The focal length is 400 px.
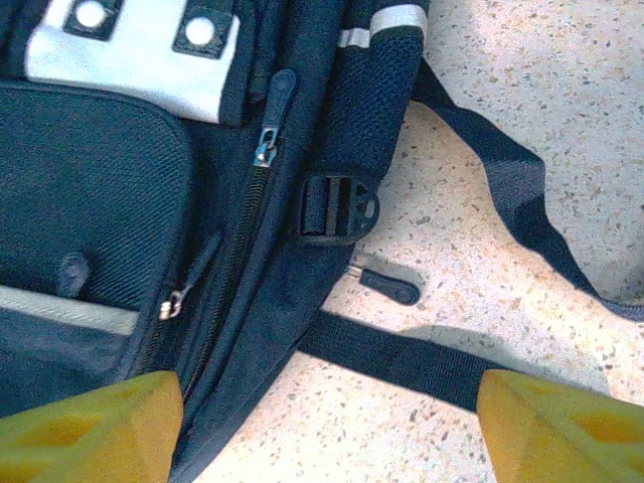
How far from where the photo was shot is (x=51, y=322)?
6.31 inches

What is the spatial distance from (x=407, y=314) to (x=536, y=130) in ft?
0.37

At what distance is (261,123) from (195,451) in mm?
150

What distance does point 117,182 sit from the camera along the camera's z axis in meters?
0.18

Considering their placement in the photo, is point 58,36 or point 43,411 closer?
point 43,411

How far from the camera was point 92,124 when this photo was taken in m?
0.18

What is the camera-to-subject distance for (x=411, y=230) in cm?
20.4

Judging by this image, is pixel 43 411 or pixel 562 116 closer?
pixel 43 411

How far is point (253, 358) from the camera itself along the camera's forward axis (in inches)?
6.67

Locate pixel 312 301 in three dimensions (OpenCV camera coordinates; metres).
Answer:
(-0.005, 0.025, 0.173)

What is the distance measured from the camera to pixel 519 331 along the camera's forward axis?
0.18 metres

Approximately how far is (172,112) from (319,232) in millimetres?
93

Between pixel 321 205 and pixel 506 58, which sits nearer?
pixel 321 205

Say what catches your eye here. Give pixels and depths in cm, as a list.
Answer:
- black plastic buckle (337,206): 17.0 cm
- black webbing strap (403,357): 18.7 cm

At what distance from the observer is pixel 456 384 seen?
172 millimetres

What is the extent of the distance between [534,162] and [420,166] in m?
0.06

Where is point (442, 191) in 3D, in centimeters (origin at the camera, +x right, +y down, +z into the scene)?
(6.1, -2.8, 20.3)

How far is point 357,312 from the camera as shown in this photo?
0.20 metres
